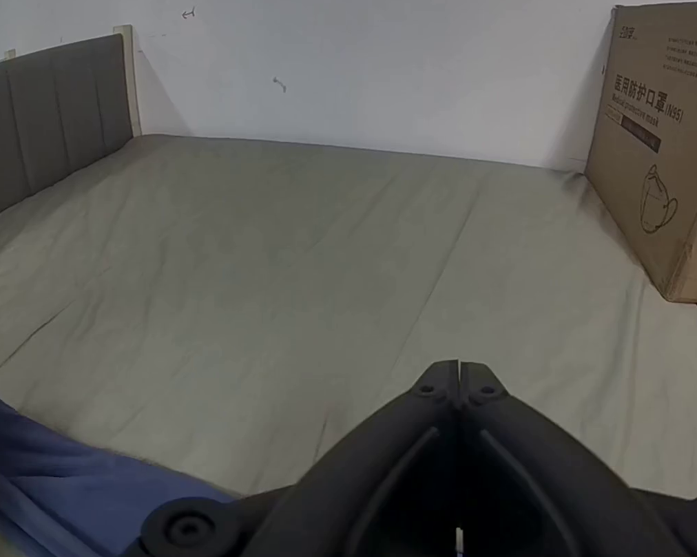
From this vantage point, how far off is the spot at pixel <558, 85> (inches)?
33.5in.
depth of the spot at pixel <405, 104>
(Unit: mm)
1004mm.
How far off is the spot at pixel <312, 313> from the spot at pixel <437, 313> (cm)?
16.8cm.
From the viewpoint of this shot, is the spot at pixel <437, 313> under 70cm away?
Yes.
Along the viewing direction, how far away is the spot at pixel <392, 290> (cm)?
56.8cm.
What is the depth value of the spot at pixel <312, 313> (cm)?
53.2cm.
